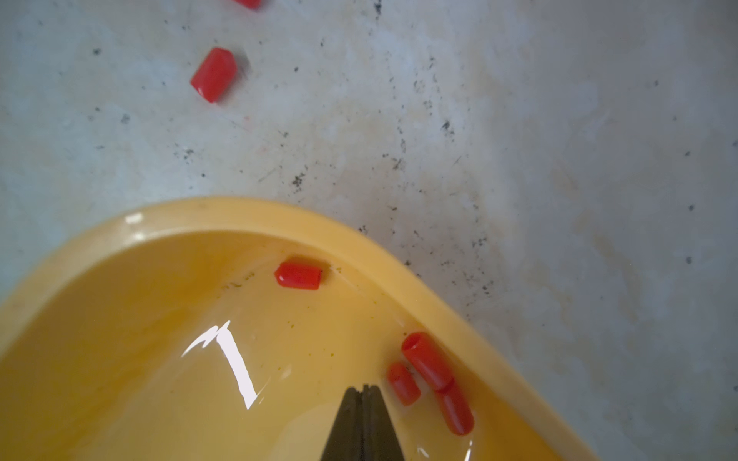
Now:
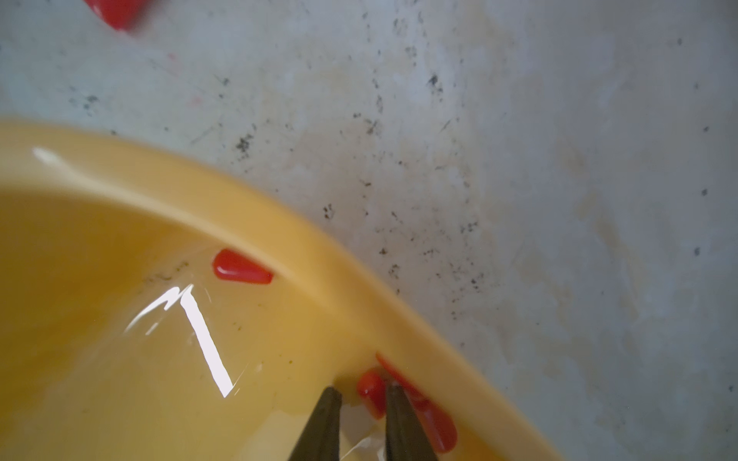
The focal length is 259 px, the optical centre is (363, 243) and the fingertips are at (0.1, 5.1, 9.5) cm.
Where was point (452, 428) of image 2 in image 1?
[468, 412]
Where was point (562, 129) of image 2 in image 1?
[556, 159]
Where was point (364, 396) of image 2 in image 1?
[395, 385]
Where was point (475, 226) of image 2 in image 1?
[484, 241]
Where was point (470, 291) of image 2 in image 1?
[482, 296]
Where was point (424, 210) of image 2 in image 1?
[441, 228]
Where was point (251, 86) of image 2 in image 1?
[304, 137]
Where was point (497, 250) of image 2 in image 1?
[505, 261]
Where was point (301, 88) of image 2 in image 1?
[342, 136]
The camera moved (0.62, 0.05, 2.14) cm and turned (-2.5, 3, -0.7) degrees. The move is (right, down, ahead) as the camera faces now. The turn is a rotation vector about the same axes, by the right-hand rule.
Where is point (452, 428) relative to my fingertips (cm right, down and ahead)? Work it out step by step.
In image 1: (468, 412)
Lens distortion: small
Corrected for the turn = (468, 412) rotated by (2.5, -3, 0.7) degrees = (448, 394)
Shift in y = 394 - 428 = -34 px
Pixels from centre = 394 - 243 = 151 px
Depth = (focal length * move down - pixels from centre * move ahead) / shift = (259 * 0.05 - 151 * 2.14) / (-34) = (12.95 - 323.14) / (-34) = -310.19 / (-34) = 9.1 cm
Right of the camera ~ 3.1 cm
Down from the camera ~ 6.1 cm
Offset = (right, down, depth) - fingertips = (3.1, 6.1, 9.1) - (0.1, 5.1, 9.5) = (3.0, 1.0, -0.4) cm
Between the fingers? maybe
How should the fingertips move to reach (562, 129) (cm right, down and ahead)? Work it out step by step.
In image 1: (556, 159)
Lens distortion: small
Corrected for the turn = (556, 159) rotated by (2.5, -3, 0.7) degrees = (539, 152)
Shift in x = 539 - 562 = -23 px
Pixels from centre = 539 - 363 = 176 px
Depth = (focal length * move right - pixels from centre * move ahead) / shift = (259 * 0.62 - 176 * 2.14) / (-23) = (160.58 - 376.64) / (-23) = -216.06 / (-23) = 9.4 cm
Right of the camera ~ 7.2 cm
Down from the camera ~ -3.9 cm
Offset = (right, down, depth) - fingertips = (7.2, -3.9, 9.4) - (0.1, 5.1, 9.5) = (7.1, -9.0, -0.1) cm
Between the fingers? no
